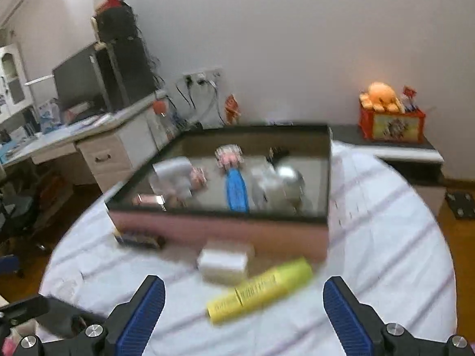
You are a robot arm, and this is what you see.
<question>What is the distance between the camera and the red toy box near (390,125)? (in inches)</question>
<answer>Approximately 39.7 in.</answer>
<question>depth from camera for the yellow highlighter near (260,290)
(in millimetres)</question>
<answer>I'd estimate 218 mm.</answer>
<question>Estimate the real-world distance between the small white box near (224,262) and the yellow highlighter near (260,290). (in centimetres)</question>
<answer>About 4.7 cm, straight-line.</answer>
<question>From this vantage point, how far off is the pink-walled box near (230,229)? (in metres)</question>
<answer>Close to 0.253 m.</answer>
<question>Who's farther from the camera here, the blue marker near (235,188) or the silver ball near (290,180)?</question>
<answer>I'd go with the blue marker.</answer>
